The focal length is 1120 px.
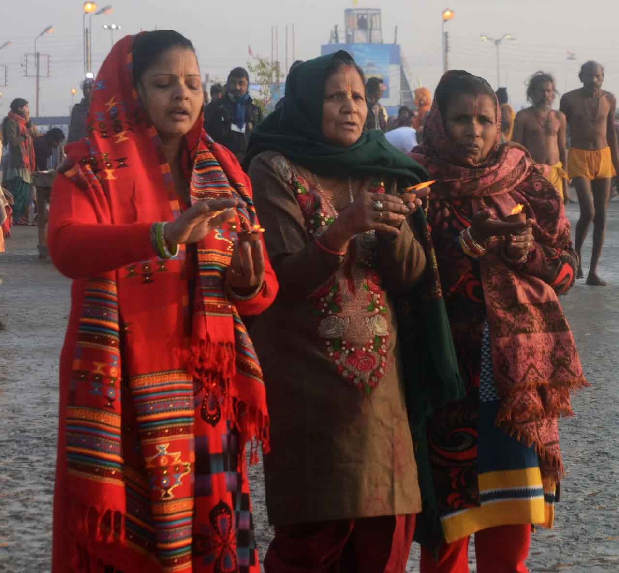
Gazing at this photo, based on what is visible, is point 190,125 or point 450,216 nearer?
point 190,125

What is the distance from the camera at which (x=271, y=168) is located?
3.21 m

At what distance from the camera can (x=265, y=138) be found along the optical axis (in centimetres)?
331

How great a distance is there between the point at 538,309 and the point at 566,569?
39.5 inches

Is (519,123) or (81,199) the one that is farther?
(519,123)

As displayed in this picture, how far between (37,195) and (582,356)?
8729mm

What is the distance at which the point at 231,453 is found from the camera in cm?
287

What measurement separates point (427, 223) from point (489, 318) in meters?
0.36

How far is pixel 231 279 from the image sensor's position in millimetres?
2820

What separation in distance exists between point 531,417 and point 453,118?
0.97m

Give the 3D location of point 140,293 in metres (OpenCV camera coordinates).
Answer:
(-0.41, 0.02, 2.73)

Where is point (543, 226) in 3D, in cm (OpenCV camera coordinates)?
(75, -19, 361)

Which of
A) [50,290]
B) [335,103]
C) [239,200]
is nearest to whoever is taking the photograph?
[239,200]

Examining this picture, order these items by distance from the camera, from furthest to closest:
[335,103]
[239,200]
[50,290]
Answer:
[50,290] > [335,103] > [239,200]

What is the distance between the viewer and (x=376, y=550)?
317 centimetres

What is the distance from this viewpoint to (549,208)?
11.8 feet

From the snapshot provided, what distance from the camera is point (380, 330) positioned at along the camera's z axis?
3.18 meters

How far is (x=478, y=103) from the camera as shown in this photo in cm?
352

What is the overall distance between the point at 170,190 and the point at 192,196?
58 millimetres

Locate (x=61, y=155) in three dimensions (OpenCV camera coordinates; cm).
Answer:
(-489, -258, 2208)

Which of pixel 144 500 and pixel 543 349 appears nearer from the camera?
pixel 144 500

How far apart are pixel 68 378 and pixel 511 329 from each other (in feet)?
4.68

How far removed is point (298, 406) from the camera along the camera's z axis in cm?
316
